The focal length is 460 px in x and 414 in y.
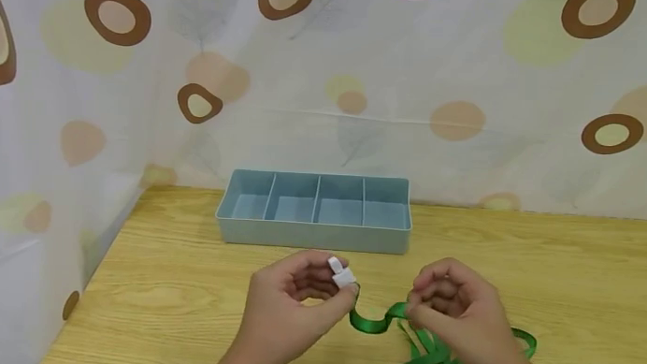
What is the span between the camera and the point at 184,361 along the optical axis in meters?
0.602

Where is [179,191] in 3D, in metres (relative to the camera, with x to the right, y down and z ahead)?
(-0.250, 0.018, 0.807)

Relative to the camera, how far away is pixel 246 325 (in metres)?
0.424

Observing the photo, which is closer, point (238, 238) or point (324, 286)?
point (324, 286)

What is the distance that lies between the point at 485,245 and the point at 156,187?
572mm

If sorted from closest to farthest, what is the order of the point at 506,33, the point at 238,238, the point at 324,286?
the point at 324,286, the point at 506,33, the point at 238,238

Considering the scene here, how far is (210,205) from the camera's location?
780mm

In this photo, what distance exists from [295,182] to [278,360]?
1.330ft

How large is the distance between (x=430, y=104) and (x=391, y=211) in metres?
0.218

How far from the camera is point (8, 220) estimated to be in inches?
19.43

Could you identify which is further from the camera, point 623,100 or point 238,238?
point 238,238

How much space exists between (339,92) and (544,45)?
260mm

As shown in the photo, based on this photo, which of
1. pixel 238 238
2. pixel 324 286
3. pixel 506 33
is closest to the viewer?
pixel 324 286

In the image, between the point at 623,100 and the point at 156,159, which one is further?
the point at 156,159

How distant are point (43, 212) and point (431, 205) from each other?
54.9 centimetres

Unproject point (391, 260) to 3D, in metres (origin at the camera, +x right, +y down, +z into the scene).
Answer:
(0.102, 0.131, 0.700)

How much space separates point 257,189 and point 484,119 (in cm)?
39.2

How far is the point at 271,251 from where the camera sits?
0.711 metres

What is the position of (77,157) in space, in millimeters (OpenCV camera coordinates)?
(-326, -37, 616)

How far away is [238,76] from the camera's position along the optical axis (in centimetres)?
63.1

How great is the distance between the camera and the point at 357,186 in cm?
75.2

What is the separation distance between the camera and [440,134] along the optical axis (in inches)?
26.17

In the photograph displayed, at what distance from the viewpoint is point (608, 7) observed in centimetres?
50.0
